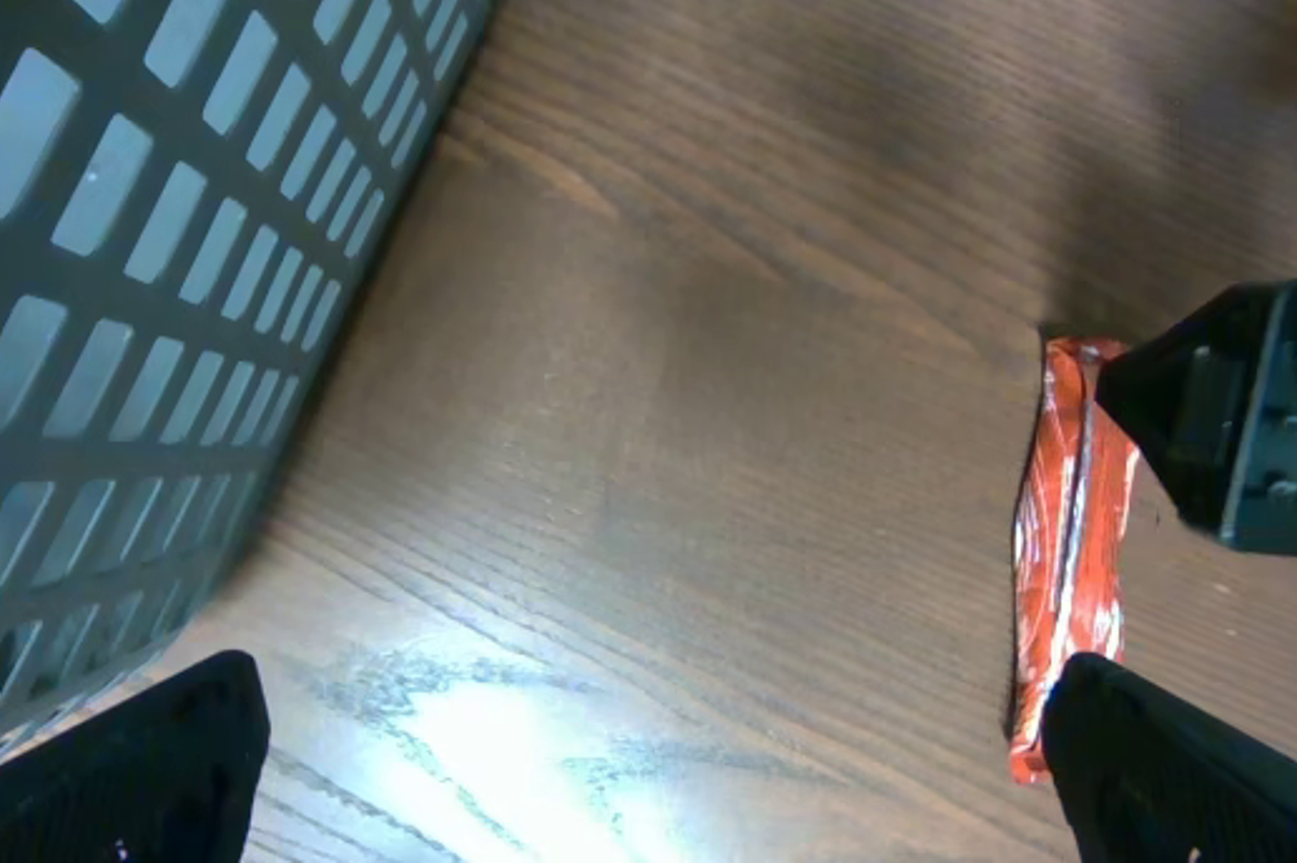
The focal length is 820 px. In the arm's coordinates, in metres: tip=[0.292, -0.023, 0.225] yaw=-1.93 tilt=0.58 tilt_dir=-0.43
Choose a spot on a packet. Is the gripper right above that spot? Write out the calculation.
Packet: pixel (1074, 563)
Where the gripper would land: (619, 565)
Error right in the image ~ 0.187 m
Error up in the image ~ 0.003 m
Image right, in the arm's axes = (cos(yaw), sin(yaw)) = (cos(-1.93), sin(-1.93)) = (-0.352, -0.936)
Image up, in the arm's axes = (-sin(yaw), cos(yaw)) = (0.936, -0.352)
Move = error right * image right + error up * image up = 0.187 * (-0.352, -0.936) + 0.003 * (0.936, -0.352) = (-0.063, -0.176) m
Target = tip + move = (0.292, -0.023) + (-0.063, -0.176) = (0.229, -0.199) m
Distance to move = sqrt((-0.063)**2 + (-0.176)**2) = 0.187 m
Lined up (within 0.02 m)? 0.187 >= 0.02, so no
